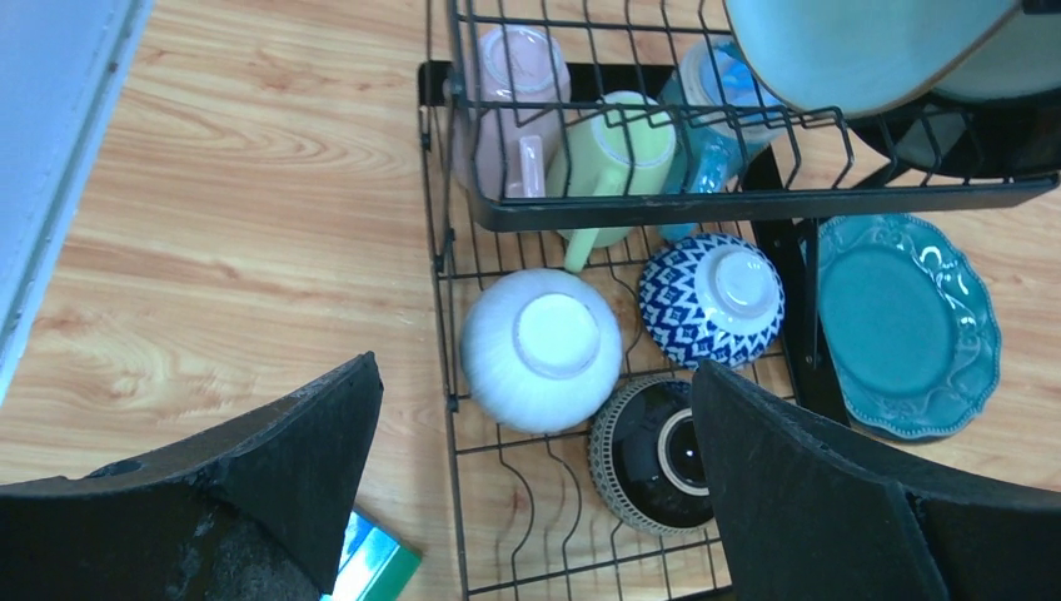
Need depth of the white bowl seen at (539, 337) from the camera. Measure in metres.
0.334 metres.

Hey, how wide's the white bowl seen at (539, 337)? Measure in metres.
0.108 metres.

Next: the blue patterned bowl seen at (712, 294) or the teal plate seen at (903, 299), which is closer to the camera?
The blue patterned bowl.

